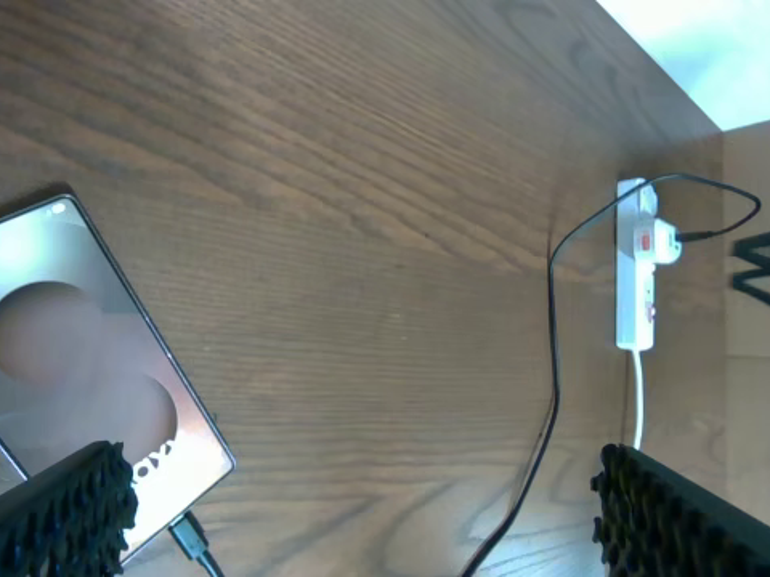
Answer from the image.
**Whether the phone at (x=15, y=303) is to the gripper's right.**
no

**Tell me the along-axis distance from the gripper's tips to the phone. Measure in cm. Digits only.**
12.2

**Work out how far the gripper fingertips are from the black plug. Measure in cm. Digits only.**
21.9

